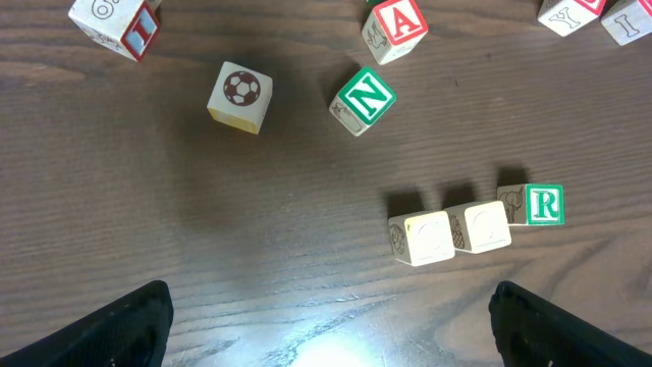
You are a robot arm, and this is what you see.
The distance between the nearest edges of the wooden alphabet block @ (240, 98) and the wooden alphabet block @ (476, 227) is 13 cm.
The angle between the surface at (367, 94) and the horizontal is 0°.
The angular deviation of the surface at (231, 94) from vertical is 89°.
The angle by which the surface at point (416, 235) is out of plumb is 89°.
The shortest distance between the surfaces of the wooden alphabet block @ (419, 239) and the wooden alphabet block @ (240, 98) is 10 cm.
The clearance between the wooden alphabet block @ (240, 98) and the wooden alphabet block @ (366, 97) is 4 cm.
